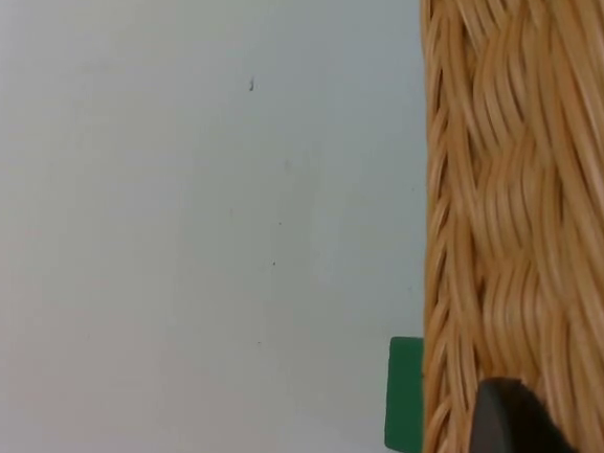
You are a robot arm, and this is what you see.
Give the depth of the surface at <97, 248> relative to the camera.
24.9 centimetres

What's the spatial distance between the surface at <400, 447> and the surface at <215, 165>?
14.2 centimetres

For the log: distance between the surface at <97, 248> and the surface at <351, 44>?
16.1 centimetres

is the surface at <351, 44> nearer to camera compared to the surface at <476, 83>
nope

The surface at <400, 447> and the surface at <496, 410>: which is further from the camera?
the surface at <400, 447>

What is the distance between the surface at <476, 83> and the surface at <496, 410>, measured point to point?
5.8 centimetres

